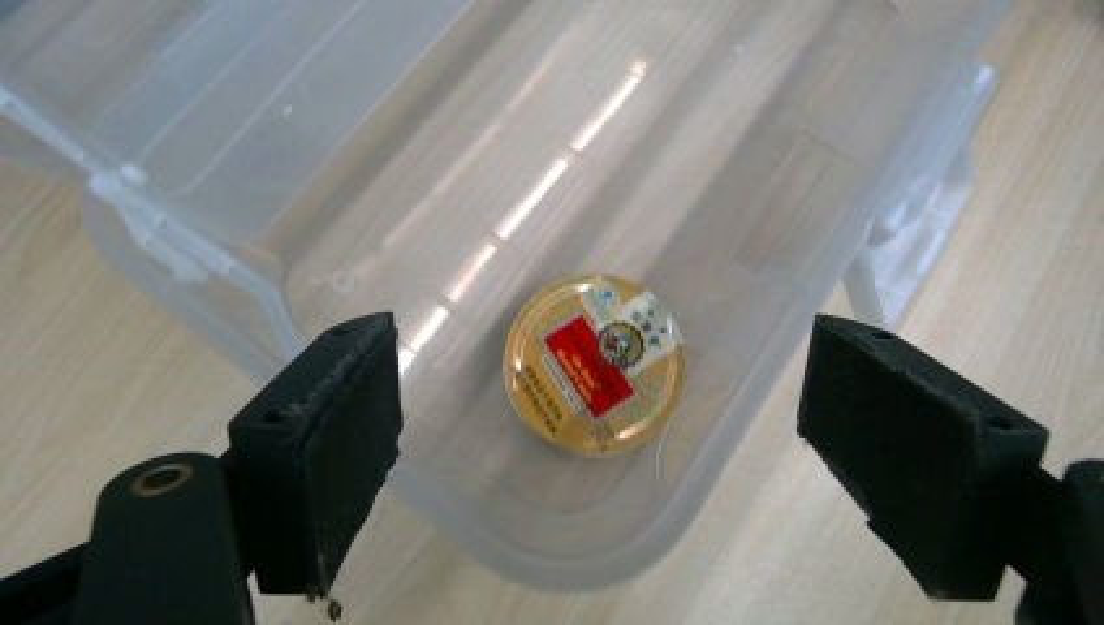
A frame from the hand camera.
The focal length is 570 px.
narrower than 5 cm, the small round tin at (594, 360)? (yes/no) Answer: no
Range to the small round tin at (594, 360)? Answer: The small round tin at (594, 360) is at a depth of 21.7 cm.
